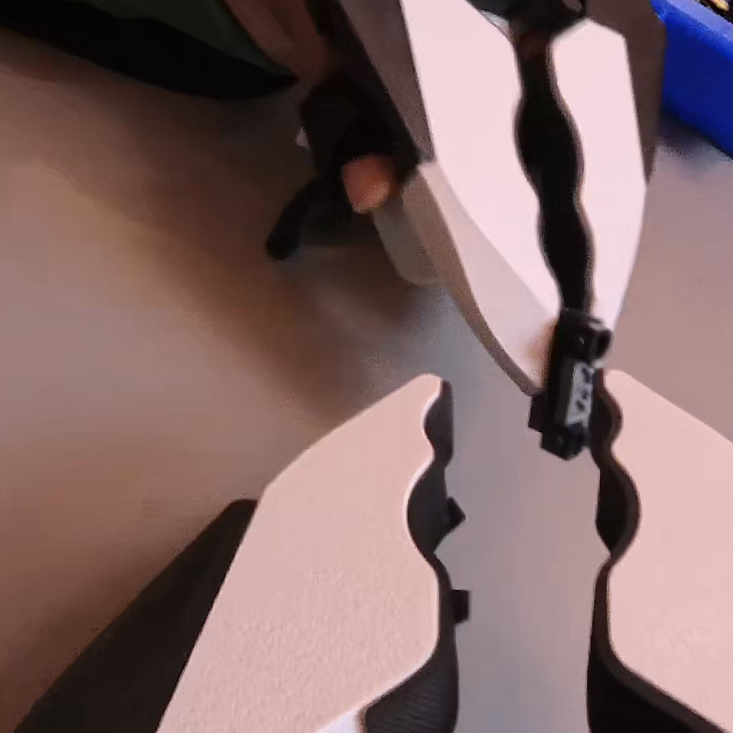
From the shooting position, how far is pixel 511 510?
0.198 m

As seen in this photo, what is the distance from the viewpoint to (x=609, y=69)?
0.555 feet

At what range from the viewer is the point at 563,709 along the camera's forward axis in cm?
16.7

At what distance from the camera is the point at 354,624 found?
0.076 metres

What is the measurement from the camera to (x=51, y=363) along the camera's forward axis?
235mm

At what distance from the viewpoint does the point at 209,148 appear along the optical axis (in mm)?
285

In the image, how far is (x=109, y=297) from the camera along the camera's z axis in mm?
247

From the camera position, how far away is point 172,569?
3.50 inches
